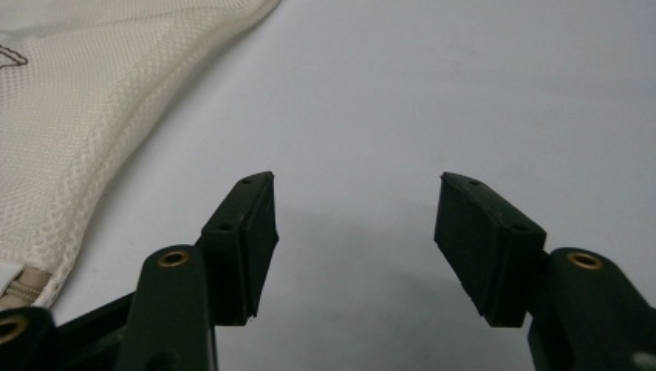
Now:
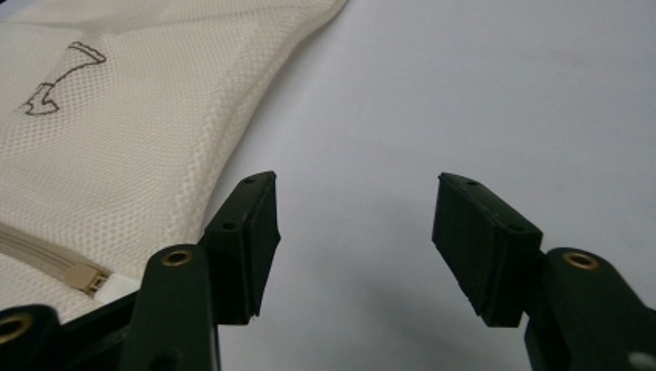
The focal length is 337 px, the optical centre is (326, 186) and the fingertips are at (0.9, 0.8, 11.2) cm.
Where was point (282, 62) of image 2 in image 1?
[198, 58]
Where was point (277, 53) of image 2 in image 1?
[192, 48]
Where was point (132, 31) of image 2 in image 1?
[57, 34]
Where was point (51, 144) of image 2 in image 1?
out of view
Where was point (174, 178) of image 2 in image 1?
[70, 167]
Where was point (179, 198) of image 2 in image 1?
[68, 189]
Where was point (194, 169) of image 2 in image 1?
[88, 154]
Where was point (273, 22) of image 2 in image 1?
[188, 20]
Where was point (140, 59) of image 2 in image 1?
[63, 60]
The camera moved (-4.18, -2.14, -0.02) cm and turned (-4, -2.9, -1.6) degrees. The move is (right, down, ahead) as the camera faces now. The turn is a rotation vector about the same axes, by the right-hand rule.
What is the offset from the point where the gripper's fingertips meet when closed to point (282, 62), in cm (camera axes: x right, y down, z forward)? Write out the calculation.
In image 1: (198, 58)
Lens distortion: small
Corrected for the turn = (198, 58) rotated by (4, 2.9, 1.6) degrees = (218, 29)
Shift in x = 218 - 282 = -64 px
Pixels from centre = 218 - 326 = -108 px
Depth = (focal length · move right - pixels from centre · move ahead) / shift = (337 · (-4.18) - (-108) · (-0.02)) / (-64) = (-1408.66 - 2.16) / (-64) = -1410.82 / (-64) = 22.0 cm
Right of the camera = (x - centre x) · depth / focal length = (282 - 326) · 22.0 / 337 = -2.9 cm
Down from the camera = (y - centre y) · depth / focal length = (62 - 186) · 22.0 / 337 = -8.1 cm
Offset = (right, down, depth) - fingertips = (-2.9, -8.1, 22.0) - (0.9, 0.8, 11.2) = (-3.8, -8.9, 10.8) cm
Would the fingertips close on that exact spot? no
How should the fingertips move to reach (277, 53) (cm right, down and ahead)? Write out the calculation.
In image 1: (192, 48)
Lens distortion: small
Corrected for the turn = (192, 48) rotated by (4, 2.9, 1.6) degrees = (212, 19)
Shift in x = 212 - 277 = -65 px
Pixels from centre = 212 - 326 = -114 px
Depth = (focal length · move right - pixels from centre · move ahead) / shift = (337 · (-4.18) - (-114) · (-0.02)) / (-65) = (-1408.66 - 2.28) / (-65) = -1410.94 / (-65) = 21.7 cm
Right of the camera = (x - centre x) · depth / focal length = (277 - 326) · 21.7 / 337 = -3.2 cm
Down from the camera = (y - centre y) · depth / focal length = (53 - 186) · 21.7 / 337 = -8.6 cm
Offset = (right, down, depth) - fingertips = (-3.2, -8.6, 21.7) - (0.9, 0.8, 11.2) = (-4.1, -9.4, 10.5) cm
Would the fingertips close on that exact spot? no
